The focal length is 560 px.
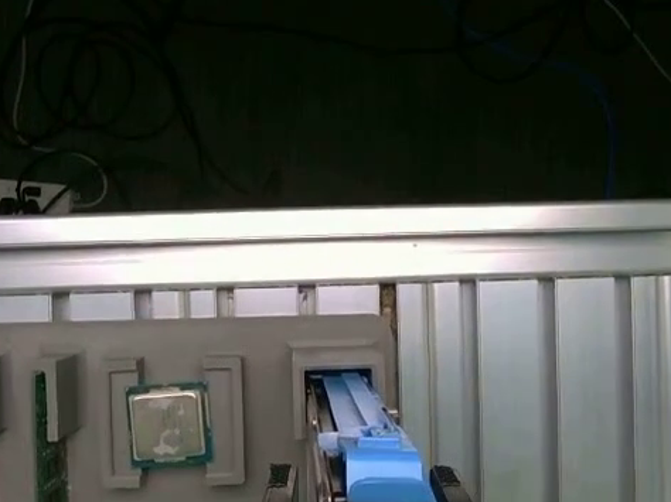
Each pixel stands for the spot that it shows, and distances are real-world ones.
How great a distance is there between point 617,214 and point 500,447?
0.431 ft

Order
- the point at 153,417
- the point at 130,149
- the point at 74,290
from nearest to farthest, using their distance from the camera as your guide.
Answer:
the point at 153,417 → the point at 74,290 → the point at 130,149

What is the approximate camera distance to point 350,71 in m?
1.116

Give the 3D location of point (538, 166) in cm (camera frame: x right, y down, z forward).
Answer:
(40.9, -17.1, 113.6)

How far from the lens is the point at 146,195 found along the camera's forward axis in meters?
1.089

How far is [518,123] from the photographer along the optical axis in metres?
1.135

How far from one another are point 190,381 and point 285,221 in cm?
8.8

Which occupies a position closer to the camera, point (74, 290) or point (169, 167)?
point (74, 290)

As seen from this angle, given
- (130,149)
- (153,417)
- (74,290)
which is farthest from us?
(130,149)

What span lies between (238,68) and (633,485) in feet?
3.323

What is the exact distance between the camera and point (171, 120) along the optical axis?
109.7 centimetres

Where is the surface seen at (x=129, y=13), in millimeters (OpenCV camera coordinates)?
(-403, -465, 1101)

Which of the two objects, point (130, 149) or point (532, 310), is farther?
point (130, 149)

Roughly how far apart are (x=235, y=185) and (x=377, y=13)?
0.442 metres

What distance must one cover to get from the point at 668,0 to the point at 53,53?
1.242 meters

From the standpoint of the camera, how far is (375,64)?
3.674 feet

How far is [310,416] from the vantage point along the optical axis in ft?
0.690

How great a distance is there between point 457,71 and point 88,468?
41.36 inches

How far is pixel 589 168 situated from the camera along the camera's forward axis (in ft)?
3.751

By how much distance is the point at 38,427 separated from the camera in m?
0.233

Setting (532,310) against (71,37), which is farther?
(71,37)

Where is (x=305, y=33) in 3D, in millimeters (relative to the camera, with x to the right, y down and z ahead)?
(-60, -428, 1113)

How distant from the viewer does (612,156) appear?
1.147 metres
